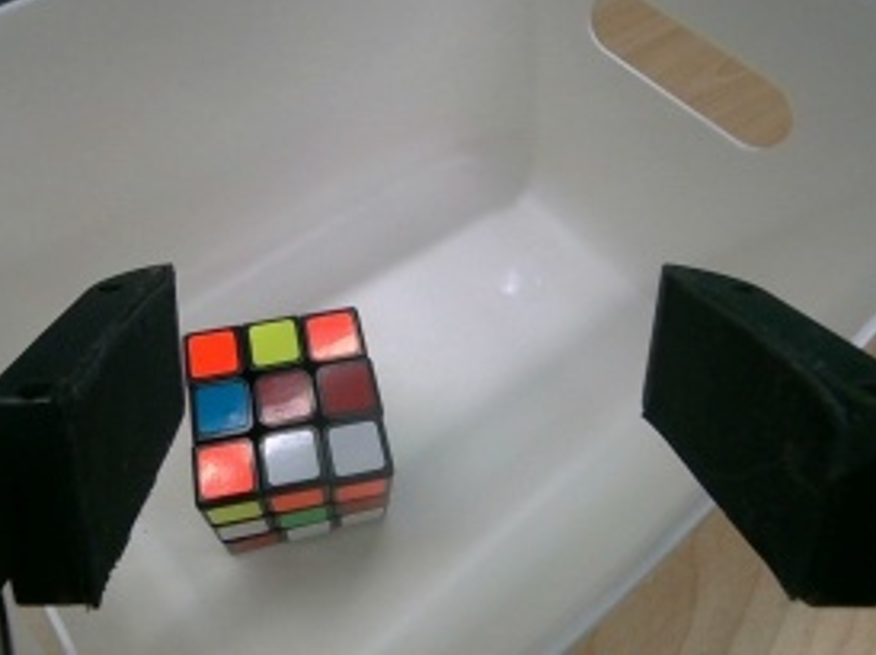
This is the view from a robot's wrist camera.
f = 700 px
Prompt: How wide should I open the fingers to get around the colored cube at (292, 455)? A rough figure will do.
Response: 5 centimeters or so.

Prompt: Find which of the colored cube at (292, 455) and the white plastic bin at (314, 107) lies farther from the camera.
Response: The white plastic bin, I'd say.

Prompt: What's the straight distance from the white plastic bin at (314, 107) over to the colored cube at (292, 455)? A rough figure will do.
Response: 13 centimeters

